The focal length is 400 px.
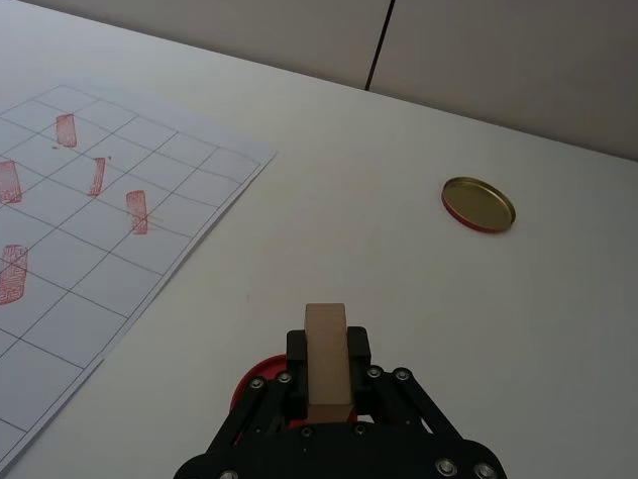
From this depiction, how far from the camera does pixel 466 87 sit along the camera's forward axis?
1.531 feet

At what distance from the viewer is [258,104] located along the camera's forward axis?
0.404 m

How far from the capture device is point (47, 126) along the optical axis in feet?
1.058

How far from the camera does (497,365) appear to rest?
0.909ft

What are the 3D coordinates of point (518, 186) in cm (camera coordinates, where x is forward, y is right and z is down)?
(41.1, 20.8, -5.5)

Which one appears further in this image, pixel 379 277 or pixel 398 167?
pixel 398 167

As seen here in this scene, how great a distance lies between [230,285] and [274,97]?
23.2cm

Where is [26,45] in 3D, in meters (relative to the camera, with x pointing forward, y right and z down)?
(0.383, -0.285, -0.189)

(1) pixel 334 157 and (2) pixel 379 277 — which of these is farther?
(1) pixel 334 157

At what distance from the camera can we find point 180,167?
32.7 cm

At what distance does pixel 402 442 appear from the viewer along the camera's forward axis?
10.6 cm

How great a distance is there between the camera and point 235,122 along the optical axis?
37.6cm

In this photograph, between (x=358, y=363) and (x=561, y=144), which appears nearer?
(x=358, y=363)

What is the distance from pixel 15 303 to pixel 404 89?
1.414 ft

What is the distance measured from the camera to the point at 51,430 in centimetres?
19.9

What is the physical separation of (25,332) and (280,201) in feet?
0.626

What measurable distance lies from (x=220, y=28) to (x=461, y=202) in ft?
1.080

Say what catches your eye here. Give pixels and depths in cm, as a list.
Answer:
- tan wooden block (326, 358): 15.8 cm
- gridded white paper (90, 250): 26.4 cm
